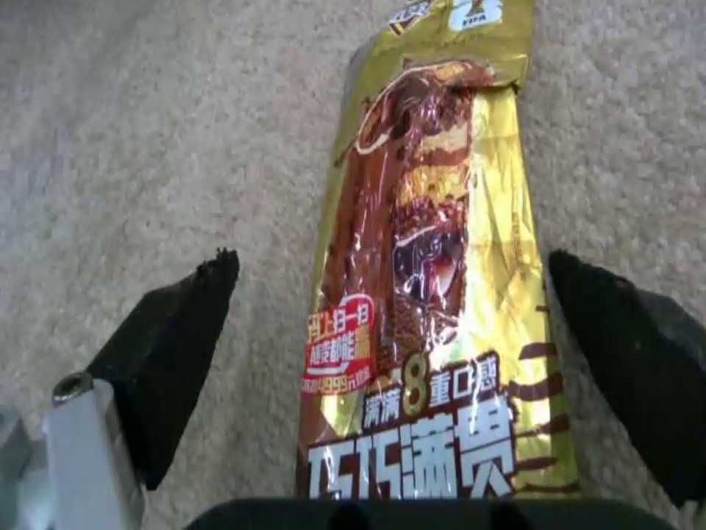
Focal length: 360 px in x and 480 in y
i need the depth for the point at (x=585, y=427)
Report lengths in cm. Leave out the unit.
10

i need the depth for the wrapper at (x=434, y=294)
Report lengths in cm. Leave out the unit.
10

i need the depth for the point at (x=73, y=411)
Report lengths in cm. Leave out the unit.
6

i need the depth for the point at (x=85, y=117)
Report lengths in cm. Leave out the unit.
18

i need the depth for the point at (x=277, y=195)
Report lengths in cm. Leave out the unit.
14

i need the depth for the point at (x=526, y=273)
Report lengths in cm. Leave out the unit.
9

